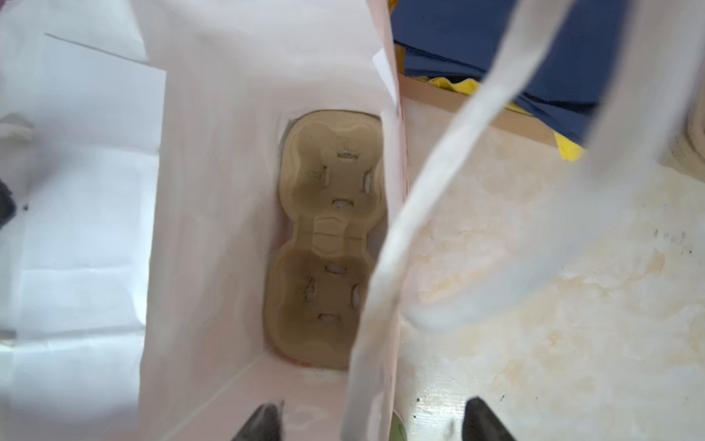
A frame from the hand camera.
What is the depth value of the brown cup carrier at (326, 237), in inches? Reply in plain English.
From the viewpoint of this photo, the brown cup carrier at (326, 237) is 12.7 in away.
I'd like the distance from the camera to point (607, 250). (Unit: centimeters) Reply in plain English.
The distance from the camera to point (607, 250) is 31.4 cm.
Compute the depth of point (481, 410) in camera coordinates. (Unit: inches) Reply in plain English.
Point (481, 410) has a depth from the camera of 3.3 in.
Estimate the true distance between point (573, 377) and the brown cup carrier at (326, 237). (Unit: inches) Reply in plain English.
distance from point (573, 377) to the brown cup carrier at (326, 237) is roughly 10.4 in
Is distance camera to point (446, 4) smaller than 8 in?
No.
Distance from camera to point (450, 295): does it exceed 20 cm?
Yes.
